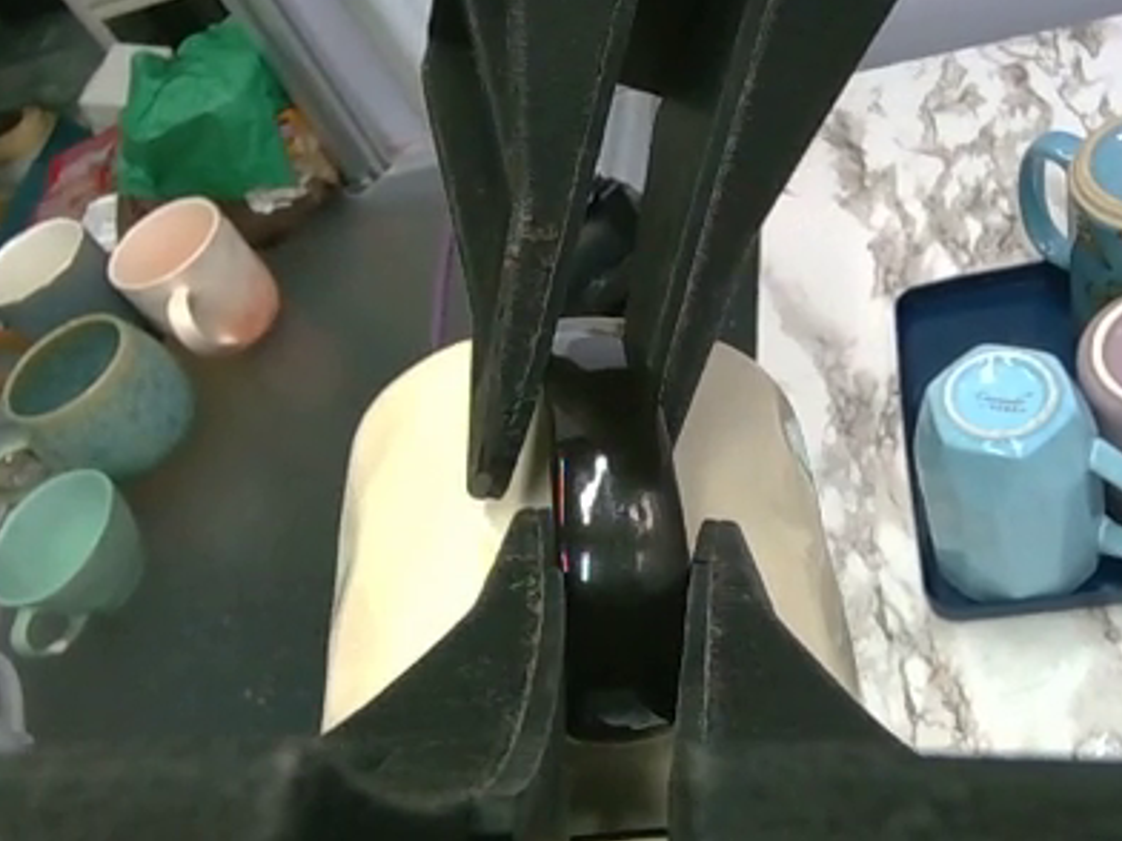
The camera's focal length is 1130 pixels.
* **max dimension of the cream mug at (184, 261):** 118 mm
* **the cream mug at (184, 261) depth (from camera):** 782 mm
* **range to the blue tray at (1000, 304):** 639 mm
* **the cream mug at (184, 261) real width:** 84 mm
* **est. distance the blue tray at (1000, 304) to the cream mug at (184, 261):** 551 mm
